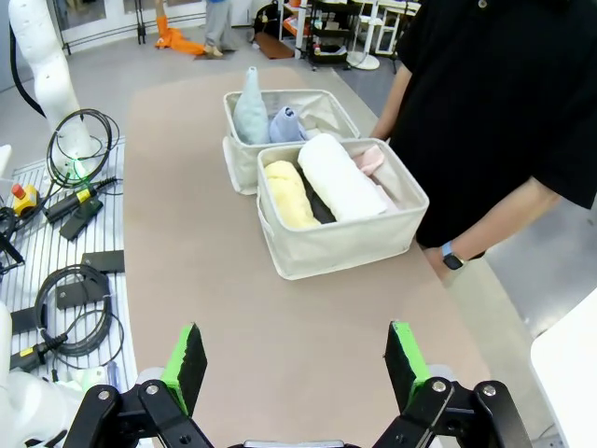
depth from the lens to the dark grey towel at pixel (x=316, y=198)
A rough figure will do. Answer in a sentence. It's 65 cm away.
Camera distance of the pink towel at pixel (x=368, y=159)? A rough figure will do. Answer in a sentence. The depth is 71 cm.
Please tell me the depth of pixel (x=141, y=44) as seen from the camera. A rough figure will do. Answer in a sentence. Pixel (x=141, y=44) sits about 332 cm away.
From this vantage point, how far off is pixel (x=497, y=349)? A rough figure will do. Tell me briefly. Somewhere near 145 cm.
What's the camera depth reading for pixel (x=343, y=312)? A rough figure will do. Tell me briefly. Approximately 59 cm.
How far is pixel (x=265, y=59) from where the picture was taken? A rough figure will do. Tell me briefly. About 311 cm.
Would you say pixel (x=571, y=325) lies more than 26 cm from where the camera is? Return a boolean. True
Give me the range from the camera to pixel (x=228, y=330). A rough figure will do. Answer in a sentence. It's roughly 55 cm from the lens.
